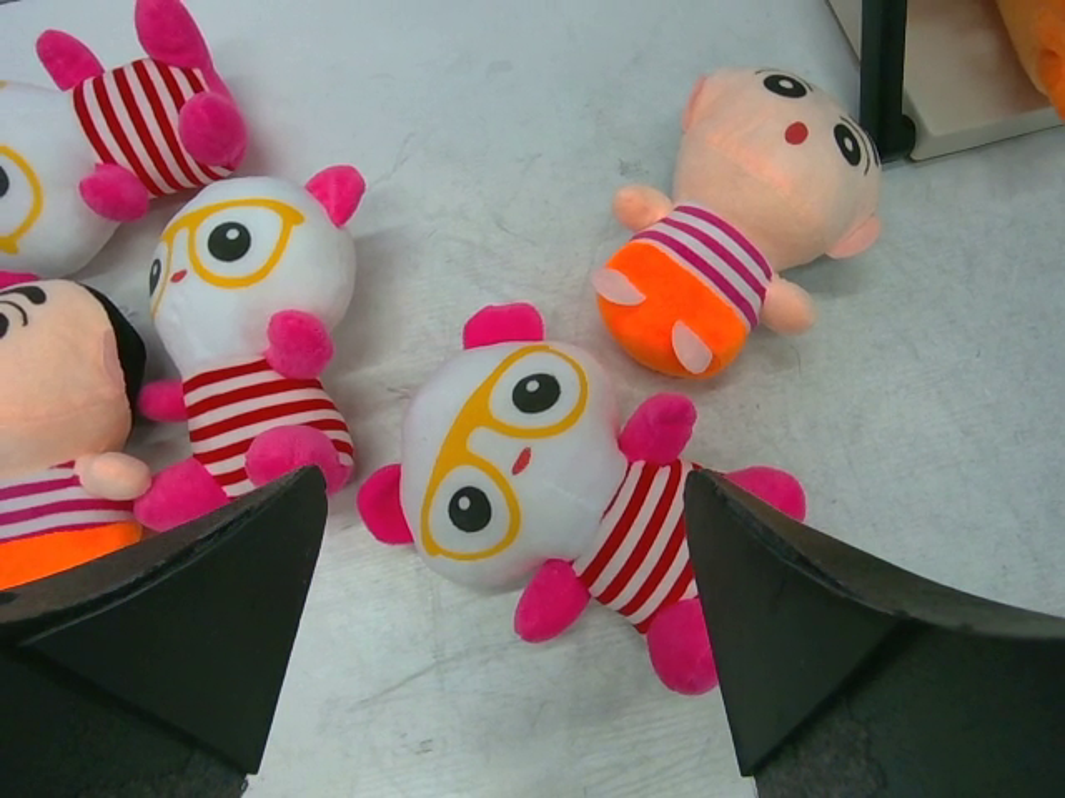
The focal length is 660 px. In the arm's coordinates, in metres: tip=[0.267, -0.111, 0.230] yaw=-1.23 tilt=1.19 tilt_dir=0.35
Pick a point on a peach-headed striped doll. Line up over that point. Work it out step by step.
Peach-headed striped doll: pixel (777, 170)
Going straight down, the gripper lands at: (532, 546)
Offset right in the picture ≈ 0.117 m
Offset up in the picture ≈ 0.174 m
Picture right, in the arm's axes = (cos(yaw), sin(yaw)) = (cos(-1.23), sin(-1.23)) = (0.334, -0.942)
Picture up, in the arm's axes = (-sin(yaw), cos(yaw)) = (0.942, 0.334)
Move = offset right * picture right + offset up * picture up = 0.117 * (0.334, -0.942) + 0.174 * (0.942, 0.334) = (0.203, -0.052) m
Target = tip + move = (0.267, -0.111) + (0.203, -0.052) = (0.470, -0.163) m
Distance to move = sqrt(0.203^2 + (-0.052)^2) = 0.210 m
Lined up before the move (within 0.02 m)? 0.210 >= 0.02, so no
